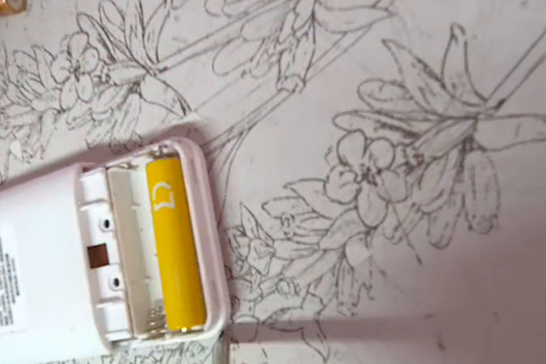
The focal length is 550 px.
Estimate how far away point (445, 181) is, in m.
0.128
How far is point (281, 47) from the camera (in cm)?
14.6
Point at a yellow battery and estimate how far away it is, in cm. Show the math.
Position in the image: (166, 176)
Opposite edges: (163, 158), (188, 329)
Size in pixels = √((188 − 163)² + (329 − 158)²) = 173 px
Actual size ≈ 4.4 cm
Distance = focal length × actual size ÷ size in pixels = 550 × 4.4 ÷ 173 = 14.0 cm
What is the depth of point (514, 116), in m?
0.121
